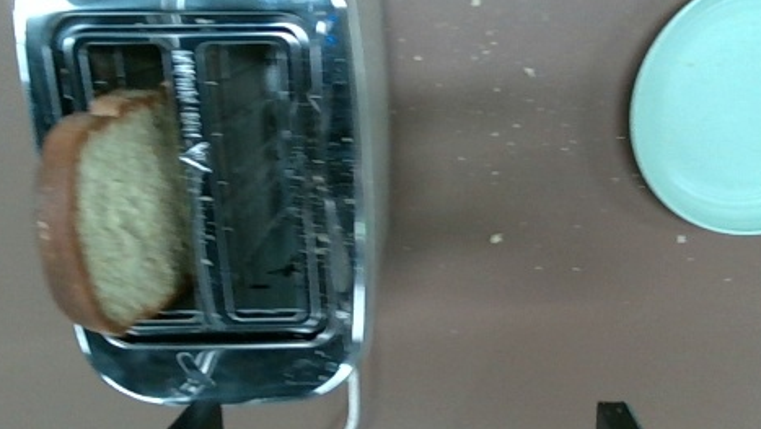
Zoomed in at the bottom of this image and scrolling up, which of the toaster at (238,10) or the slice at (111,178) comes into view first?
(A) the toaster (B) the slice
B
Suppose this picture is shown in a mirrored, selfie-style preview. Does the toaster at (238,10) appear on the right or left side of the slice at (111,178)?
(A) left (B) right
A
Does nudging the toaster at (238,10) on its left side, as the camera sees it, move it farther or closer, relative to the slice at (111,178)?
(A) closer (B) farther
B
